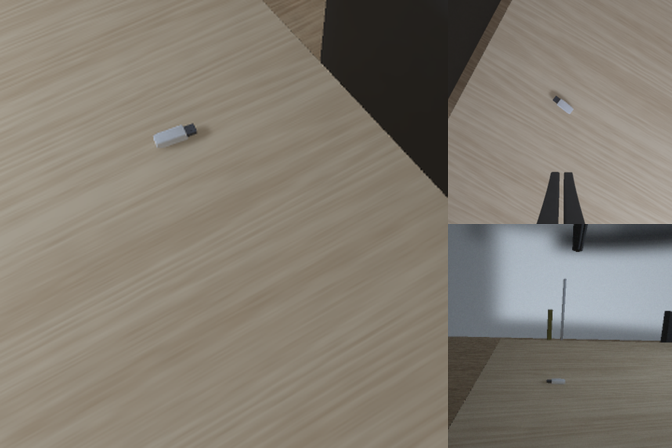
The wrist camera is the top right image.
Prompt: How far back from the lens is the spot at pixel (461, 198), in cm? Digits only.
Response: 48.8

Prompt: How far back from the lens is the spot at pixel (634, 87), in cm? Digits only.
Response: 44.7

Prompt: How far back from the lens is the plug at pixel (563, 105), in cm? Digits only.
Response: 44.7

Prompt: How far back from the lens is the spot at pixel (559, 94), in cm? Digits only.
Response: 45.6

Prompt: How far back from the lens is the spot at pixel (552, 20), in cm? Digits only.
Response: 44.3

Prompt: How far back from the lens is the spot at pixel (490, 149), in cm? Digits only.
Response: 47.4

